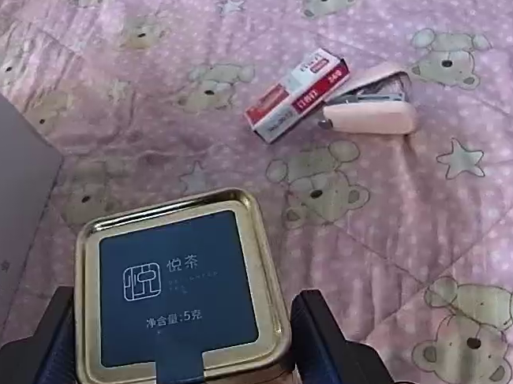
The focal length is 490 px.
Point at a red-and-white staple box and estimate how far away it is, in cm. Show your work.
Position in the image: (297, 106)
Endpoints: (254, 132), (339, 56)
Apparent size = sqrt((339 - 254)^2 + (132 - 56)^2) = 114 px
Real size ≈ 7.1 cm
Distance from the camera = focal length * real size / apparent size = 490 * 7.1 / 114 = 30.5 cm
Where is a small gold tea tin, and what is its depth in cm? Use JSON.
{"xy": [179, 298], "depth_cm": 10.5}
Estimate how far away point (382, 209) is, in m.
0.26
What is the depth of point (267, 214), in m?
0.28
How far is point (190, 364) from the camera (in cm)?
9.6
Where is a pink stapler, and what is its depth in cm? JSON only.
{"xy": [372, 114], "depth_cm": 27.7}
